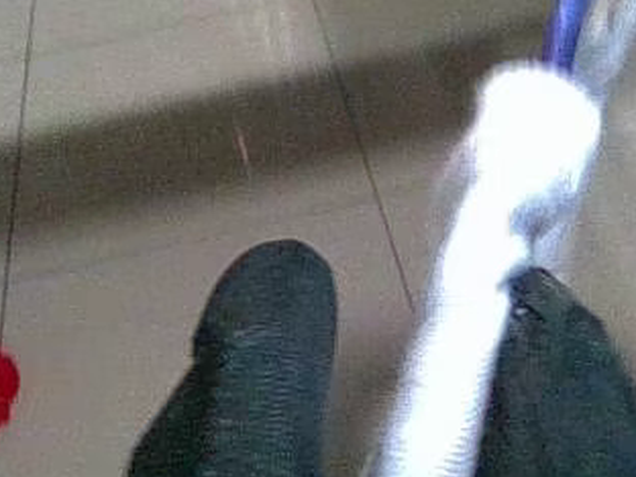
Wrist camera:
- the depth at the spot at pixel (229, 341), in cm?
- 7.2 cm
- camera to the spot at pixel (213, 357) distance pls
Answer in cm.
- 7.2 cm
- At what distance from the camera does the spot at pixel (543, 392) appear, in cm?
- 6.9 cm
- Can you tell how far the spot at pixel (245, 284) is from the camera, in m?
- 0.079 m
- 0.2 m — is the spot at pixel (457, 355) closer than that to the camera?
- yes
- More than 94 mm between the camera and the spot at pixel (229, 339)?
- no
